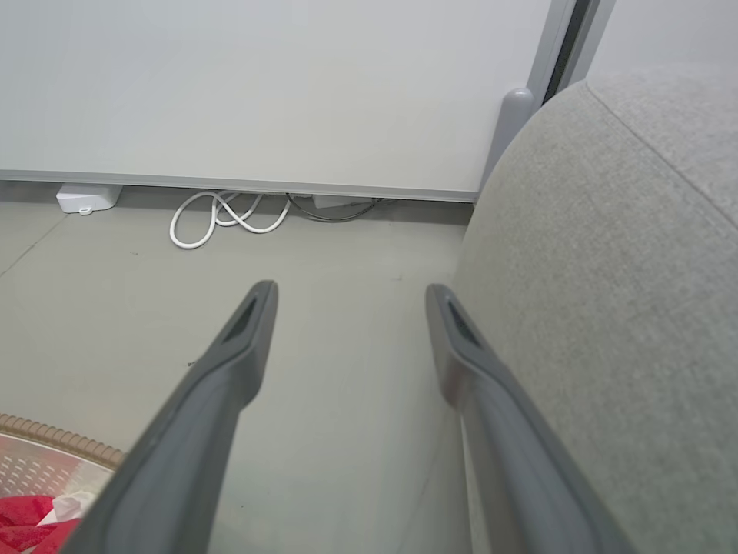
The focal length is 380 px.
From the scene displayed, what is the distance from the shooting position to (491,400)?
0.070 m

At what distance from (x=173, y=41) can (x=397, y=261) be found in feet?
1.432

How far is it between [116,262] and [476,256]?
0.547 metres

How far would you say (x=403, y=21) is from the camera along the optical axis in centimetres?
45.4

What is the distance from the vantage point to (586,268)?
0.163 metres

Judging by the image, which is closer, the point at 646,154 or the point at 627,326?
the point at 627,326

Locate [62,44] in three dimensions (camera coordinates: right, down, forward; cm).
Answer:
(-41.4, -31.5, 47.2)

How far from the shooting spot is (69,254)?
0.577m

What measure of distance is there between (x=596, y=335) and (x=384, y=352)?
1.149 ft

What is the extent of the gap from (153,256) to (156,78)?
0.855 feet

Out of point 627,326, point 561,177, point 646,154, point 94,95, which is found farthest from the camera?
point 94,95

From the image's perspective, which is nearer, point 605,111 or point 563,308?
point 563,308

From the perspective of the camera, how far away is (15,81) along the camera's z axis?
504mm

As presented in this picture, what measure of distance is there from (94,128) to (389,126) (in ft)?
1.491

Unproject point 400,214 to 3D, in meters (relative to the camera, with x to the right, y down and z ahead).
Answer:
(0.056, -0.116, 0.702)

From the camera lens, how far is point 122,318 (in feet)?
1.615

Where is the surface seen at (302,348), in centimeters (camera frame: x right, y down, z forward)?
(-8.6, 9.1, 47.8)

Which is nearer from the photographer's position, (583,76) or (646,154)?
(646,154)

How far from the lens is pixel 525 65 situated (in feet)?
1.598

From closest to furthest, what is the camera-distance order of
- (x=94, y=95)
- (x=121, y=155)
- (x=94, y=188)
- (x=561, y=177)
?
(x=561, y=177) → (x=94, y=95) → (x=121, y=155) → (x=94, y=188)

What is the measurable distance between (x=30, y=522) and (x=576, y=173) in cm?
45.7

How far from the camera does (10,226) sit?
61.8cm

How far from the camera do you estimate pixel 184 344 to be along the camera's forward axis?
0.470 m
